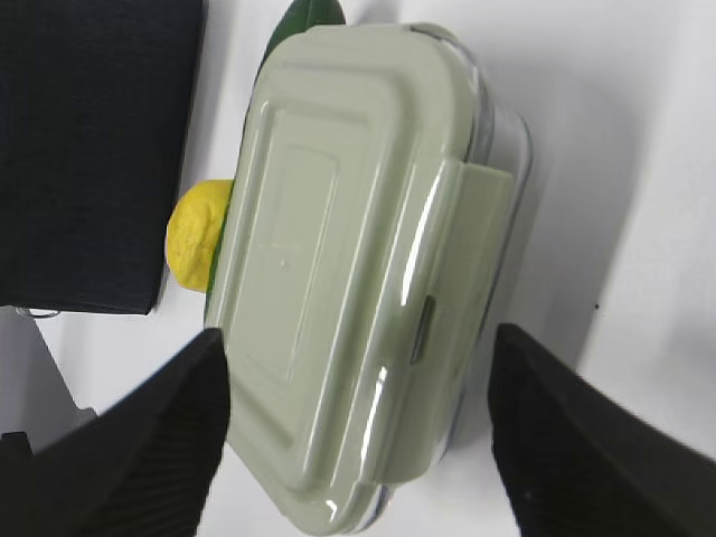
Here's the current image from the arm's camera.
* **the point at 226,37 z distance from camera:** 35.8 cm
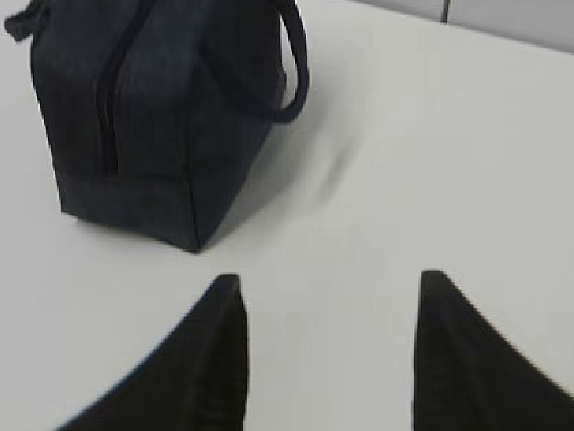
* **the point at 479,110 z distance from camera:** 57.3 cm
